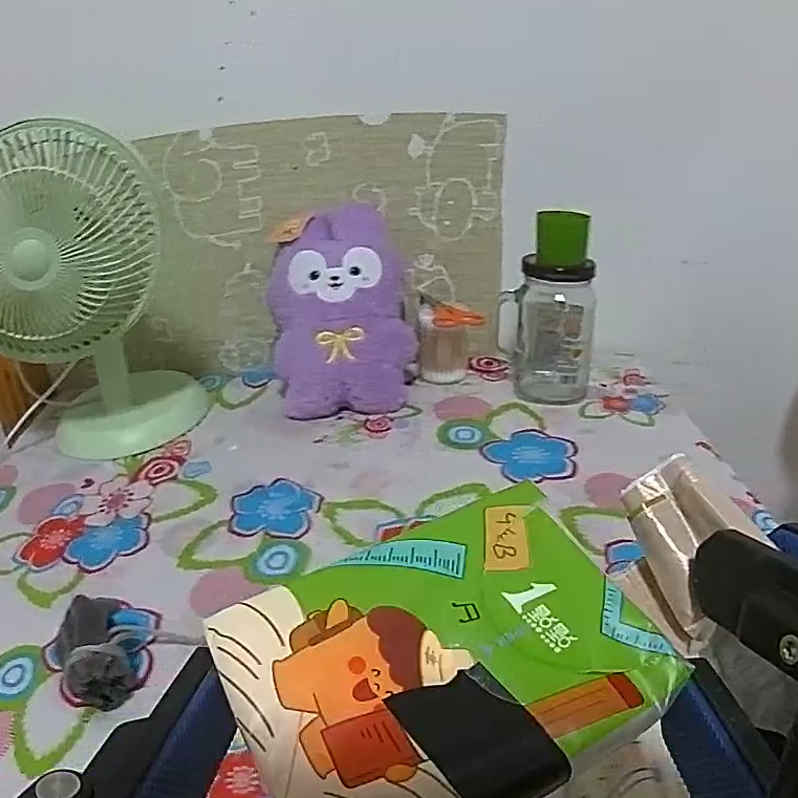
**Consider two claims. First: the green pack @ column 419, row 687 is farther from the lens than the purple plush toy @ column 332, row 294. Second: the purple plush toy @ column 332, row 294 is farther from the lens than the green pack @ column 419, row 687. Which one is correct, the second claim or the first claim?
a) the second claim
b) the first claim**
a) the second claim

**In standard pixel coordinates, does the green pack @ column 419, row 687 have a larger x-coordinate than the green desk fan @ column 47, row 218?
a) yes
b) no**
a) yes

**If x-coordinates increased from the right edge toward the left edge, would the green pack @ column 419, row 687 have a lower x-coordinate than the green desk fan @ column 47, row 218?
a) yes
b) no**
a) yes

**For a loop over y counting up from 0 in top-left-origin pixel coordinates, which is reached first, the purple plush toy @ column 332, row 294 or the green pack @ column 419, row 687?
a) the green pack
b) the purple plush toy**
b) the purple plush toy

